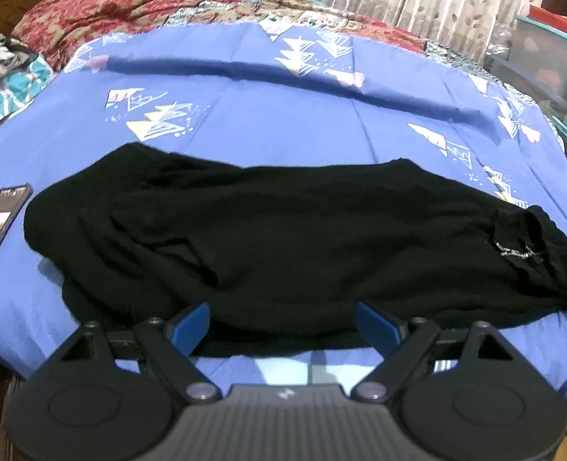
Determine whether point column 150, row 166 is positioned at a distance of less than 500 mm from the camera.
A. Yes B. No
A.
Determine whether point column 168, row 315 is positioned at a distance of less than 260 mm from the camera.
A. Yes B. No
A.
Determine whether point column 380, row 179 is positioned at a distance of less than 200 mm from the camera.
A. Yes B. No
B.
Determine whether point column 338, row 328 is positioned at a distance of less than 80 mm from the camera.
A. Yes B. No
B.
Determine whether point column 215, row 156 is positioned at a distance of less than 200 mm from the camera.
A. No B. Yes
A.
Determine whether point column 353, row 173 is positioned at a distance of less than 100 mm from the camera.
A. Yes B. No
B.
